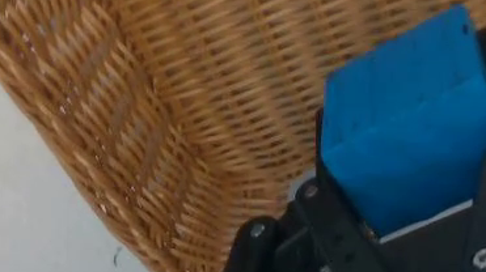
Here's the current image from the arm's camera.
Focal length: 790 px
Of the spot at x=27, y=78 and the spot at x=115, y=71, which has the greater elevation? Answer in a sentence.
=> Of the spot at x=27, y=78 and the spot at x=115, y=71, the spot at x=27, y=78 is higher.
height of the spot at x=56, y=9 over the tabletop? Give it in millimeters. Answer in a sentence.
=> Relative to the tabletop, the height of the spot at x=56, y=9 is 36 mm.
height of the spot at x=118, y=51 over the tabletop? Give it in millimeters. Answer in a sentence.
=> Relative to the tabletop, the height of the spot at x=118, y=51 is 18 mm.
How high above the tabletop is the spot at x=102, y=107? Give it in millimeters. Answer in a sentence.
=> The spot at x=102, y=107 is 41 mm above the tabletop.
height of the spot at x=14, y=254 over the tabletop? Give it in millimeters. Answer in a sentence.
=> Measured up from the tabletop, the spot at x=14, y=254 is at 0 mm.
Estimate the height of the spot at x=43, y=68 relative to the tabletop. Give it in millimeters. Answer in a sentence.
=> The spot at x=43, y=68 is 53 mm above the tabletop.
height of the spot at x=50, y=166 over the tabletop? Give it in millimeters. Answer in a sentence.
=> Measured up from the tabletop, the spot at x=50, y=166 is at 0 mm.
